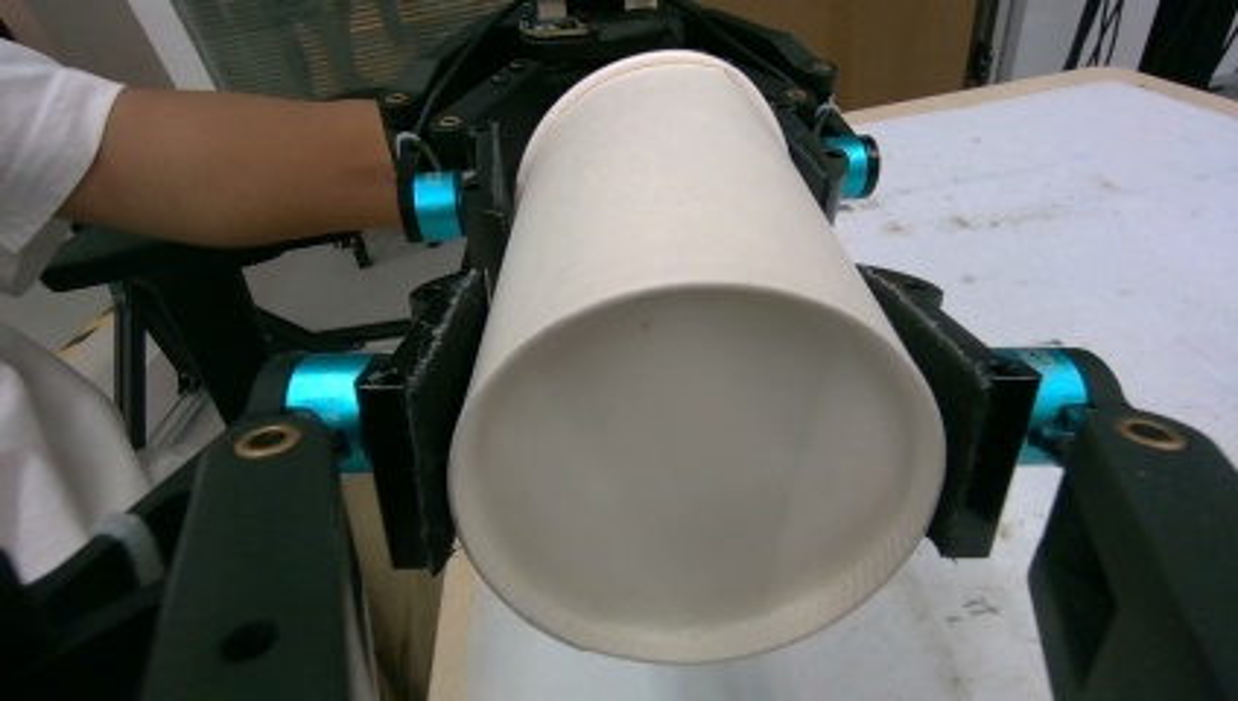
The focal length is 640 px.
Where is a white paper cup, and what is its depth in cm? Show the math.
Location: (699, 451)
Opposite edges: (452, 495), (854, 268)
Apparent size = sqrt((854 - 452)^2 + (495 - 268)^2) = 462 px
Actual size ≈ 5.6 cm
Distance = focal length * actual size / apparent size = 640 * 5.6 / 462 = 7.8 cm
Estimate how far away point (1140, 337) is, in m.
0.274
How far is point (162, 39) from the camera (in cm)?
159.7
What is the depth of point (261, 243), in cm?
37.0
